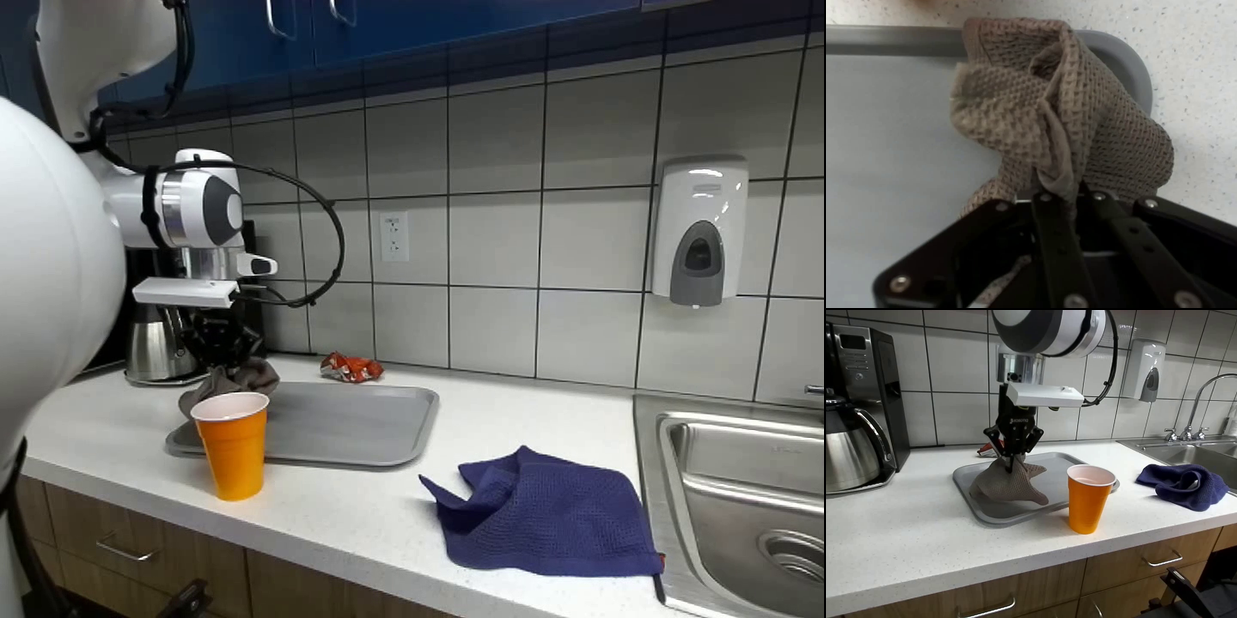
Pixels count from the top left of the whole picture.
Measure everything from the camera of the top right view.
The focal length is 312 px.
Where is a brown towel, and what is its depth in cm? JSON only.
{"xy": [1097, 110], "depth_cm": 13.4}
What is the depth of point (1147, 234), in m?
0.09
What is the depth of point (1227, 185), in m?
0.28
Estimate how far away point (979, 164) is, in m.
0.26
